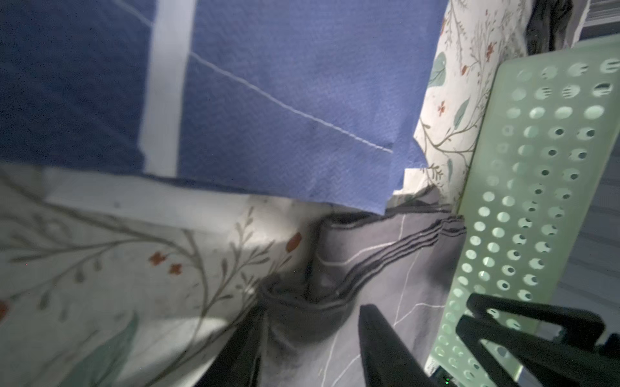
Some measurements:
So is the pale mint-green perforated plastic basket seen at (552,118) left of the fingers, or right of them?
right
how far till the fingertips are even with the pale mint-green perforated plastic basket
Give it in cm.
11.9
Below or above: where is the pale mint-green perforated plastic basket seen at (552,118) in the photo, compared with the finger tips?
above
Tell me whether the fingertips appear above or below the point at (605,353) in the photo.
above
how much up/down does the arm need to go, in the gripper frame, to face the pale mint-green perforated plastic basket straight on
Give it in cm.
5.9 up
